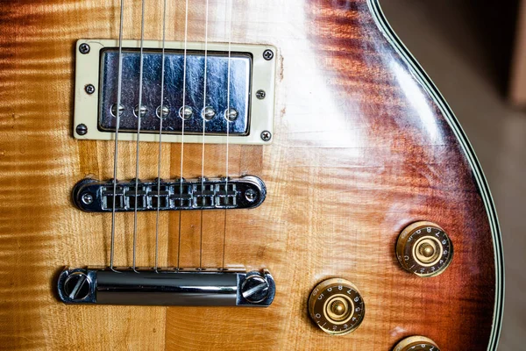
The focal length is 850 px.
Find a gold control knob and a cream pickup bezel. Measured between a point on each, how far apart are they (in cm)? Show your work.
Gold control knob: at (337, 306), depth ≈ 38.8 cm
Cream pickup bezel: at (94, 76), depth ≈ 38.1 cm
Difference in the image plane ≈ 15.1 cm
Depth difference = 38.8 − 38.1 = 0.7 cm
Straight-line distance = √(difference in the image plane² + depth difference²) = √(15.1² + 0.7²) = 15.1 cm
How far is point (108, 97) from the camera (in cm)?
38.2
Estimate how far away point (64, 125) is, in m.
0.384
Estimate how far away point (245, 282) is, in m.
0.385
